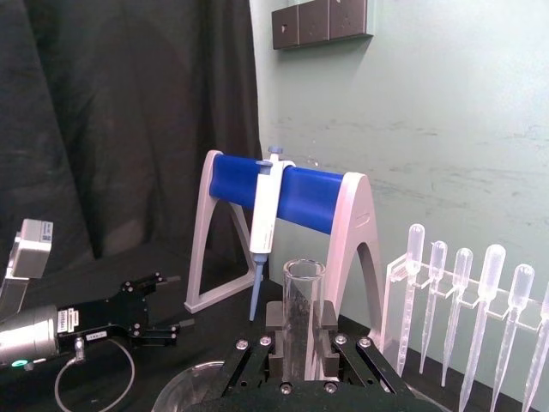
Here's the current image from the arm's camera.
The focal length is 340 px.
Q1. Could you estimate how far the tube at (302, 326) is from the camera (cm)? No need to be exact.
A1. 14

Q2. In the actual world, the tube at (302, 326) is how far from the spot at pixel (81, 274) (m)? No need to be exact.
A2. 0.74

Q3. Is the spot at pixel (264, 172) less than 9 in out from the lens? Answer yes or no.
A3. No

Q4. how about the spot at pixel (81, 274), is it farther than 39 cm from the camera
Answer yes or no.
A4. Yes

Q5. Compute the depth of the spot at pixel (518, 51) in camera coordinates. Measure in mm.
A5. 548

